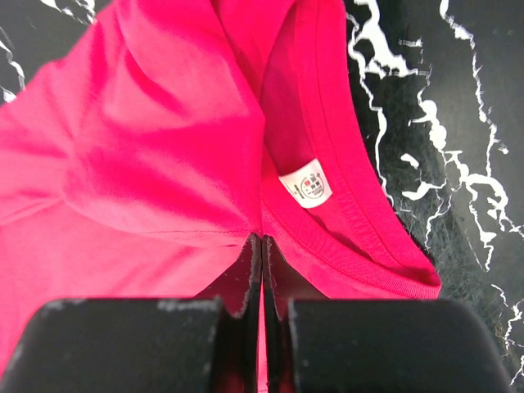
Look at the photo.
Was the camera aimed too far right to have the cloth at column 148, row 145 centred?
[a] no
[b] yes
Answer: [b]
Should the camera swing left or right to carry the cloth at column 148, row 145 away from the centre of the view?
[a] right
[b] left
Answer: [a]
